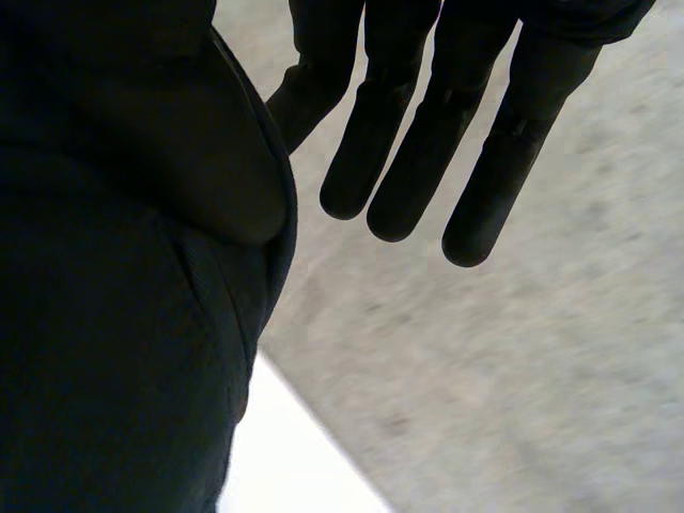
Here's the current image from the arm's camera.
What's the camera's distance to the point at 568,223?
46.5 cm.

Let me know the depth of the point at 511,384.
45.8 cm.

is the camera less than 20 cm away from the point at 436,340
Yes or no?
No.

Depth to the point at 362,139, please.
14.7 cm.

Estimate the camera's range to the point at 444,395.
47.8 cm.

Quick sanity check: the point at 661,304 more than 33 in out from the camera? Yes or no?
No.

